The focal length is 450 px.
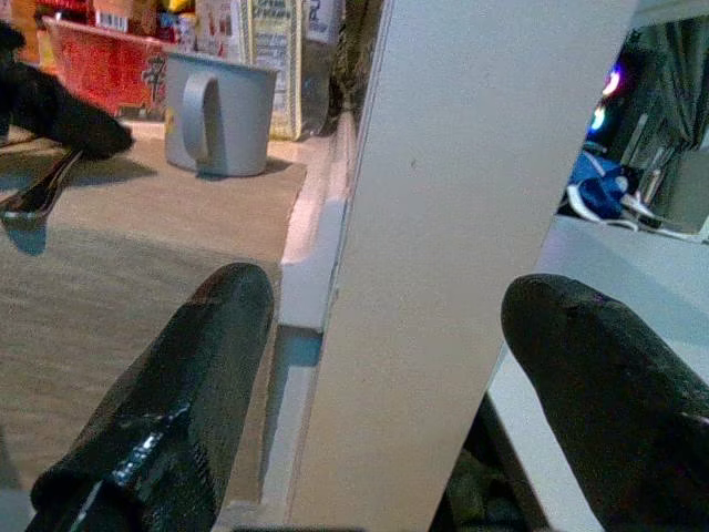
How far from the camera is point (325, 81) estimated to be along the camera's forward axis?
0.59 meters

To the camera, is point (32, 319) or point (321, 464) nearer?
point (32, 319)

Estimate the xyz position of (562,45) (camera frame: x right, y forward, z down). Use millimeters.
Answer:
(80, 173, -83)

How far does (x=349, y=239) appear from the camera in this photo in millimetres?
205

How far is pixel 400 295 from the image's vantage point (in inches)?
8.50

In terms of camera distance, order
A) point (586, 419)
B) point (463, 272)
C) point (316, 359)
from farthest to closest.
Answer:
point (316, 359) > point (463, 272) > point (586, 419)

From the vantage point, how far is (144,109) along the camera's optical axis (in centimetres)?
47.7

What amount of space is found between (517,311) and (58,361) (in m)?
0.24

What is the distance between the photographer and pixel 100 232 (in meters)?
0.20

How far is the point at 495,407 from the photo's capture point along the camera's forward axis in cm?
25.8

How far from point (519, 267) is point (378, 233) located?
0.225ft

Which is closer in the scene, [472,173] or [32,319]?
[472,173]

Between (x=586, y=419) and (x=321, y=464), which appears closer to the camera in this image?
(x=586, y=419)

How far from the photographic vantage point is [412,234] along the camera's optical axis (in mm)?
203

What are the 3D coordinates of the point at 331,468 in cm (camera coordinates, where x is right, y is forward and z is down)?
(-1.4, 26.3, 12.4)

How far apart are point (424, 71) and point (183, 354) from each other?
152mm

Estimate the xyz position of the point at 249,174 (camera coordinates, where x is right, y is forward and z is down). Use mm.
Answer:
(-80, 339, -64)

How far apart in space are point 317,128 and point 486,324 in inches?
18.24

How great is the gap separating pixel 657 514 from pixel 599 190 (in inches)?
38.90

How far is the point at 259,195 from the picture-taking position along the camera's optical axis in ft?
0.97

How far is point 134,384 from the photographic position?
60 mm

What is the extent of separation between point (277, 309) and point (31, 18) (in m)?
0.57

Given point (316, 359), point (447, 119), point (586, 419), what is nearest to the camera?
point (586, 419)
